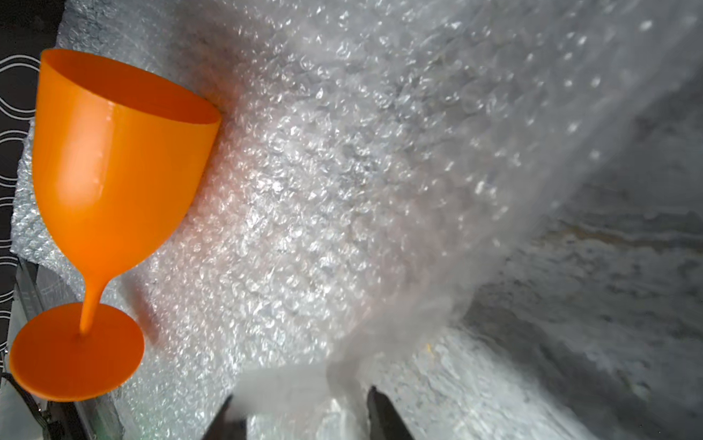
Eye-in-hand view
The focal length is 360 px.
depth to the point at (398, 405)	0.14 meters
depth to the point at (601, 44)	0.10 meters
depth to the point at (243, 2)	0.18 meters
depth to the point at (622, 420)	0.10 meters
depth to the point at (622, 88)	0.10 meters
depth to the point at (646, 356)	0.10 meters
